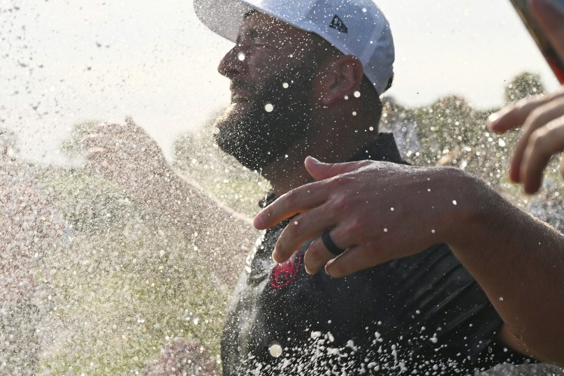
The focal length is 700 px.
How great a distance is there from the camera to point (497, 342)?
1988 mm

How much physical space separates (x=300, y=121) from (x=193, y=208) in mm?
830

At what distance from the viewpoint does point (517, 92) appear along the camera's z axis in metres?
6.09

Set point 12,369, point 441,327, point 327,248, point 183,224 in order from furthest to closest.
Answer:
point 12,369, point 183,224, point 441,327, point 327,248

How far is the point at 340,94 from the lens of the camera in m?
2.92

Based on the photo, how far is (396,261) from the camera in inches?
82.7

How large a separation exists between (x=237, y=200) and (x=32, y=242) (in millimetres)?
1254

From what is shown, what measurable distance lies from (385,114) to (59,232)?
3.01 meters

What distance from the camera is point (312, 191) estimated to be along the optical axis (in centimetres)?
148

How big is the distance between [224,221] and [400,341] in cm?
141

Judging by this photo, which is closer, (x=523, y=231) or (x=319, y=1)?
(x=523, y=231)

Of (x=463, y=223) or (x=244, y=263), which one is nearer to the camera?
(x=463, y=223)

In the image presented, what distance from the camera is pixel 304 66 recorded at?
2.99 meters

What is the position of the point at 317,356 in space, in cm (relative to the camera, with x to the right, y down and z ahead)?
(11, 51, 213)

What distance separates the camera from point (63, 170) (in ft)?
14.1

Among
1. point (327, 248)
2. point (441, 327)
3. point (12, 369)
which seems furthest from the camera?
point (12, 369)

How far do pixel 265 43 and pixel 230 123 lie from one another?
41 centimetres

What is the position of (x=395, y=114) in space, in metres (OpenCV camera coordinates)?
(1.03, -0.66, 6.31)

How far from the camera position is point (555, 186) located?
4496 millimetres

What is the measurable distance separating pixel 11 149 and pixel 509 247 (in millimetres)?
3195

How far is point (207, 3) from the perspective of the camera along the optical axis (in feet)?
11.8

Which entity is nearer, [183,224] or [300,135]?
[300,135]

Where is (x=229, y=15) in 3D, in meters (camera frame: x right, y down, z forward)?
(-0.26, -0.85, 3.43)
